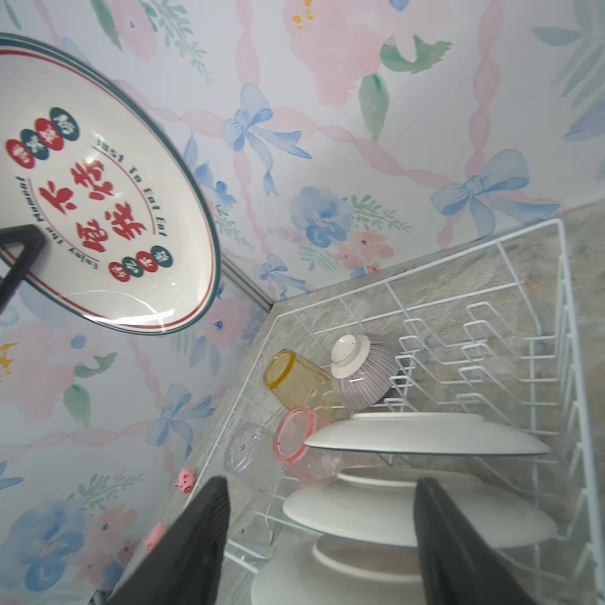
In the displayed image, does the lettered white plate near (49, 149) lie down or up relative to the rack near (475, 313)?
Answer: up
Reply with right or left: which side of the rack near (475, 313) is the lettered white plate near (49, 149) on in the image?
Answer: left
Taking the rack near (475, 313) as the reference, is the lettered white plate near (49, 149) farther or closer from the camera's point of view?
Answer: closer
